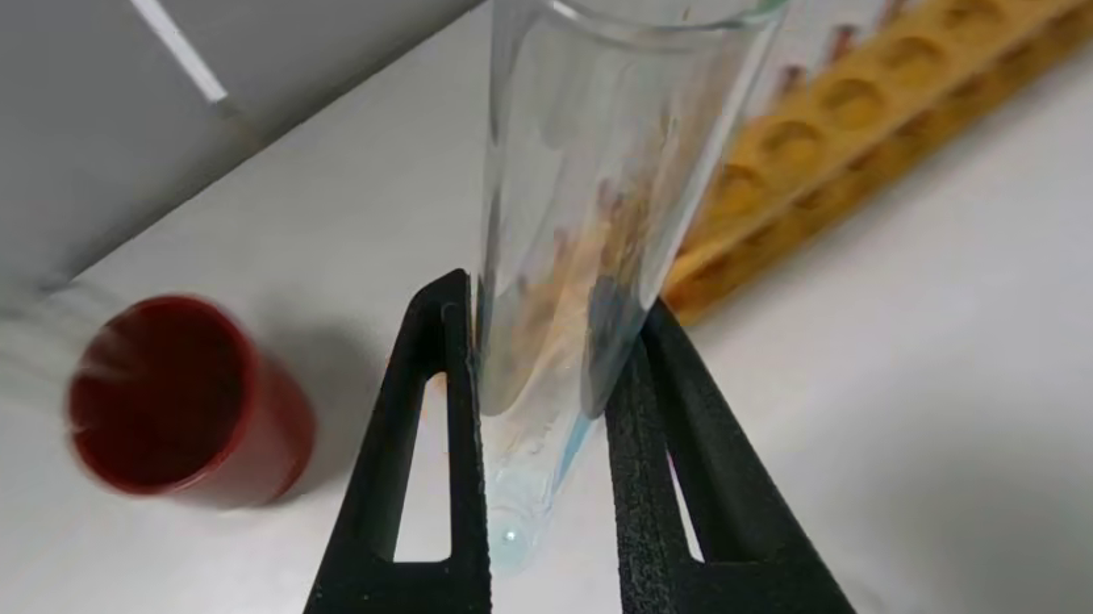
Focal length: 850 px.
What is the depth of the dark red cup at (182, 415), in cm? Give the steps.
True size ≈ 10.3 cm
Edges: (97, 335), (271, 499)
Apparent size = √((271 − 97)² + (499 − 335)²) = 239 px
Distance from the camera = focal length × true size ÷ apparent size = 850 × 10.3 ÷ 239 = 36.6 cm
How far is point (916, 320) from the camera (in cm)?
38.0
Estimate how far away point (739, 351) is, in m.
0.39
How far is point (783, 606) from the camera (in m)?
0.08
